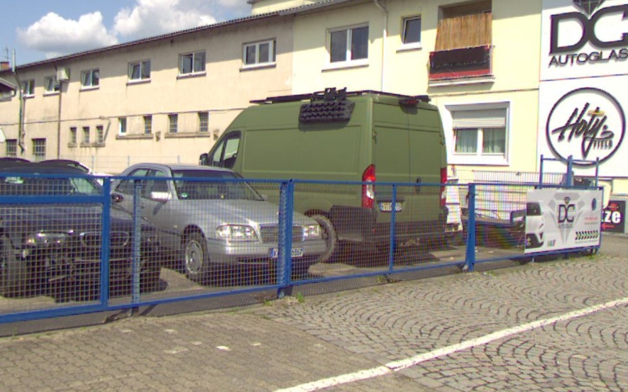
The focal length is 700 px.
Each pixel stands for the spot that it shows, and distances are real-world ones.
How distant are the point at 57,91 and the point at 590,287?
3526cm

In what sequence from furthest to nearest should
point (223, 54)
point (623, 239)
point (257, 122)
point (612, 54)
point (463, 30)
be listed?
point (223, 54) → point (463, 30) → point (612, 54) → point (623, 239) → point (257, 122)

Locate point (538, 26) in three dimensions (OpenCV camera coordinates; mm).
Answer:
(6117, -4555, 20638)

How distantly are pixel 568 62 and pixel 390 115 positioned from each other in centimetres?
1120

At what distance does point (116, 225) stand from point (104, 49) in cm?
2962

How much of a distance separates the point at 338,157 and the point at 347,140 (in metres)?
0.28

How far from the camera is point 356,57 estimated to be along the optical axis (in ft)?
81.9

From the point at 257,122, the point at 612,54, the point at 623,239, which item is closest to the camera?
the point at 257,122

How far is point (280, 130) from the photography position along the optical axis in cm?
1160

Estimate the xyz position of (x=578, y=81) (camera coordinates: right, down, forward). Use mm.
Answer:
(6922, -2951, 19913)

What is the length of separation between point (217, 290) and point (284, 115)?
4.38 meters

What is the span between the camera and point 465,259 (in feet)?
34.9

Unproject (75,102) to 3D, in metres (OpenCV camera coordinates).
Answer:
(-13.19, -4.98, 37.49)

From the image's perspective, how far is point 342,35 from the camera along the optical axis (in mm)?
25891

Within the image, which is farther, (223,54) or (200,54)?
(200,54)

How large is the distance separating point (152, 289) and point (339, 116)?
4.36 meters

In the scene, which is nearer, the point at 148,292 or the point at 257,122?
the point at 148,292

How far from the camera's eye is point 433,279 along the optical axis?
9688mm

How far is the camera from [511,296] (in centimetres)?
868

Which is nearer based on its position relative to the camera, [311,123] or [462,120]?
[311,123]

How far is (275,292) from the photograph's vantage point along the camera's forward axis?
797 centimetres

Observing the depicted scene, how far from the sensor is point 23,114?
41.7 m

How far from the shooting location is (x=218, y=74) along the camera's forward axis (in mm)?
29585
